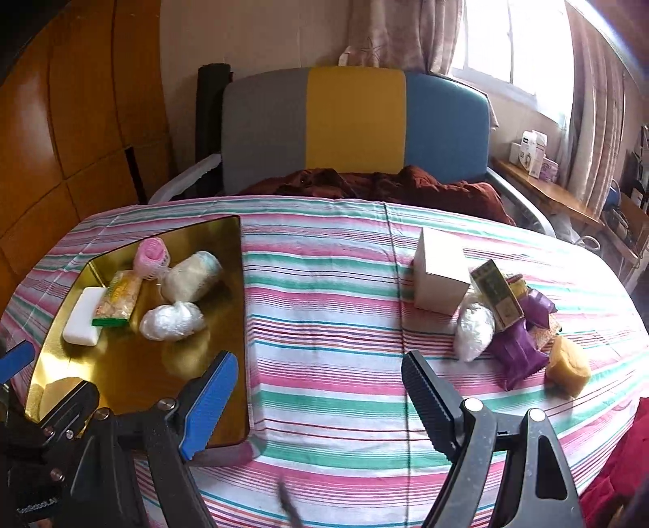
distance camera to the spot at pixel (x=331, y=114) ... 78.6 cm
which farther the spot at pixel (x=325, y=360) vs the spot at pixel (x=361, y=303) ... The spot at pixel (x=361, y=303)
Euclidean the spot at pixel (x=430, y=178)–the spot at pixel (x=142, y=225) ... 81.1 cm
the spot at pixel (x=465, y=416) depth estimate ... 6.3 cm
the spot at pixel (x=361, y=303) to the spot at pixel (x=358, y=441) dist ... 14.6 cm
